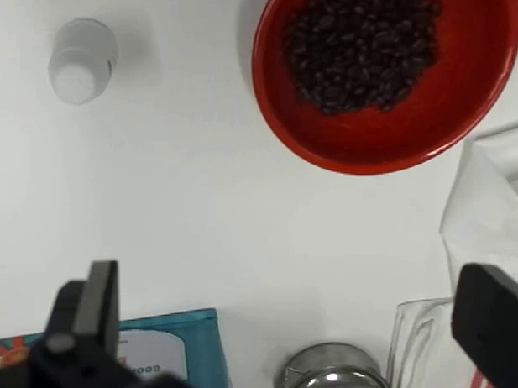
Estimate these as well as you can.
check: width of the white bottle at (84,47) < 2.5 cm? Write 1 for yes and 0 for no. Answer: 0
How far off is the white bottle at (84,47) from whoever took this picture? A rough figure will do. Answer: It's 38 cm away.
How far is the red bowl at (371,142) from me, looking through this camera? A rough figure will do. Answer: 43 cm, roughly.
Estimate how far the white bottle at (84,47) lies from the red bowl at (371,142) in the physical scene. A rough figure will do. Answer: I'd say 21 cm.
